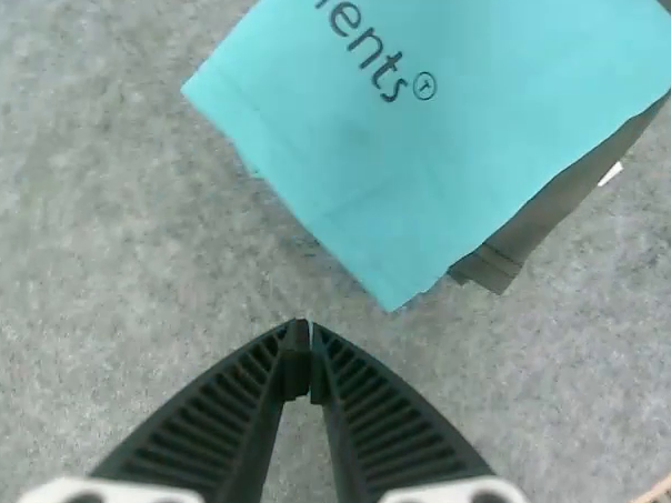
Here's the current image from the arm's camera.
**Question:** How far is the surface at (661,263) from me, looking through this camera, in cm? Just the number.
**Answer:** 26.7

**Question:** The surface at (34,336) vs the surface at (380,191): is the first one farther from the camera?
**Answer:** yes

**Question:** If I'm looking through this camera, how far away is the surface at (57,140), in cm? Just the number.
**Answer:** 28.2

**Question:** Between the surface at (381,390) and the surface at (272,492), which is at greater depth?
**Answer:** surface at (272,492)

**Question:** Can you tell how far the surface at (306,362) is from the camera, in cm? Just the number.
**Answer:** 12.0

